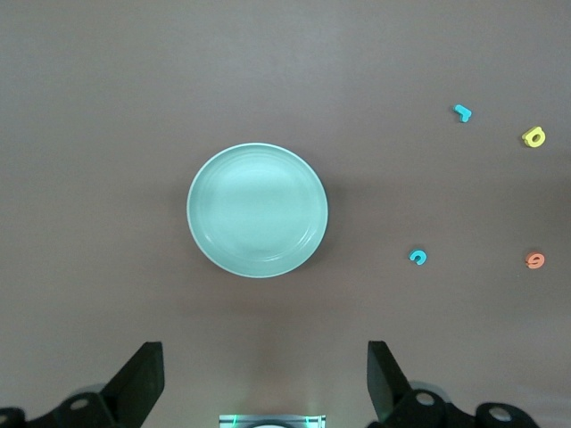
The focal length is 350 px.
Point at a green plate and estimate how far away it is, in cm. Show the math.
Location: (256, 205)
Edges: (187, 210), (326, 210)
Apparent size = 326 - 187 = 139 px
Real size ~ 19.6 cm
Depth = focal length * real size / apparent size = 350 * 19.6 / 139 = 49.4 cm
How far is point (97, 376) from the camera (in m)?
0.59
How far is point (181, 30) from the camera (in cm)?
43.8
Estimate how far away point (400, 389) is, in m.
0.11
